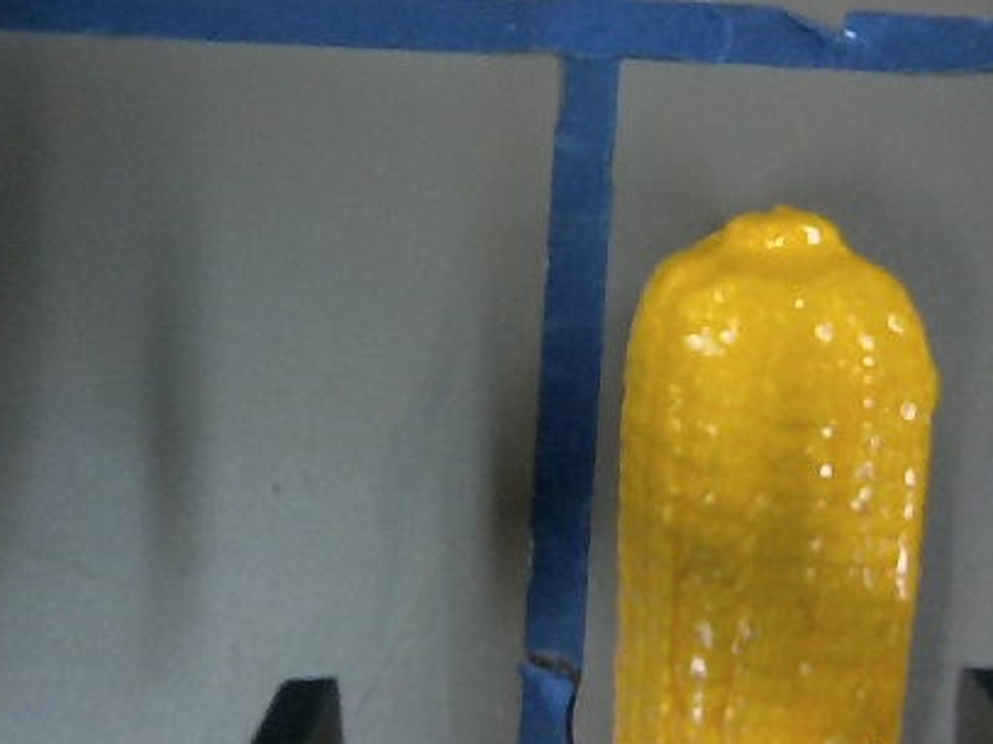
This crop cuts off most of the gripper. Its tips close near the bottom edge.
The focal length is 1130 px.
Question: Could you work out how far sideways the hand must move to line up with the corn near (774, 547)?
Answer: 0.017 meters right

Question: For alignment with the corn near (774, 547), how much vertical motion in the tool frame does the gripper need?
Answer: 0.027 meters up

